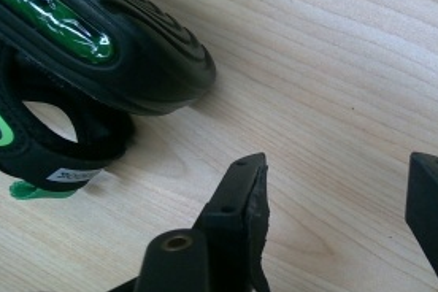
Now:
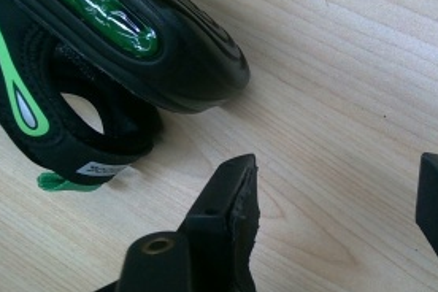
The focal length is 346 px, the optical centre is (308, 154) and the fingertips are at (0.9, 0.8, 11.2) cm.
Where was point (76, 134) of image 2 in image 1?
[42, 141]
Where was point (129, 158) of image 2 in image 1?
[101, 162]
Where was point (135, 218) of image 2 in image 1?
[114, 221]
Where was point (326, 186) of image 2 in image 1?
[298, 180]
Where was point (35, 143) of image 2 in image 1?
[2, 153]
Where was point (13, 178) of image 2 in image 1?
out of view
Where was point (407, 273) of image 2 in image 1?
[382, 260]
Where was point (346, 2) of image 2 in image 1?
out of view
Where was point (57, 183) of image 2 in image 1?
[30, 191]
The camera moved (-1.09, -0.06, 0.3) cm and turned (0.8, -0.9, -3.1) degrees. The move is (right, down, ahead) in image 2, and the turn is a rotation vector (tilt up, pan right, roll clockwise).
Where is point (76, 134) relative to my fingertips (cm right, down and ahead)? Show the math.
Same point in image 1: (42, 141)
Lens distortion: small
Corrected for the turn = (42, 141) rotated by (-0.8, 0.9, 3.1) degrees = (52, 132)
Shift in x = 52 − 76 = -24 px
Pixels from centre = 52 − 308 = -256 px
Depth = (focal length × move right − pixels from centre × move ahead) / shift = (346 × (-1.09) − (-256) × 0.3) / (-24) = (-377.14 − (-76.8)) / (-24) = -300.34 / (-24) = 12.5 cm
Right of the camera = (x − centre x) × depth / focal length = (76 − 308) × 12.5 / 346 = -8.4 cm
Down from the camera = (y − centre y) × depth / focal length = (134 − 154) × 12.5 / 346 = -0.7 cm
From the fingertips = (right, down, depth) − fingertips = (-8.4, -0.7, 12.5) − (0.9, 0.8, 11.2) = (-9.3, -1.5, 1.3) cm
Would closing now pinch that exact spot? no
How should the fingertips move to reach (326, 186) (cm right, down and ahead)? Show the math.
Same point in image 1: (298, 180)
Lens distortion: small
Corrected for the turn = (298, 180) rotated by (-0.8, 0.9, 3.1) degrees = (302, 184)
Shift in x = 302 − 326 = -24 px
Pixels from centre = 302 − 308 = -6 px
Depth = (focal length × move right − pixels from centre × move ahead) / shift = (346 × (-1.09) − (-6) × 0.3) / (-24) = (-377.14 − (-1.8)) / (-24) = -375.34 / (-24) = 15.6 cm
Right of the camera = (x − centre x) × depth / focal length = (326 − 308) × 15.6 / 346 = 0.8 cm
Down from the camera = (y − centre y) × depth / focal length = (186 − 154) × 15.6 / 346 = 1.4 cm
From the fingertips = (right, down, depth) − fingertips = (0.8, 1.4, 15.6) − (0.9, 0.8, 11.2) = (-0.1, 0.6, 4.4) cm
Would closing now pinch that exact spot? no
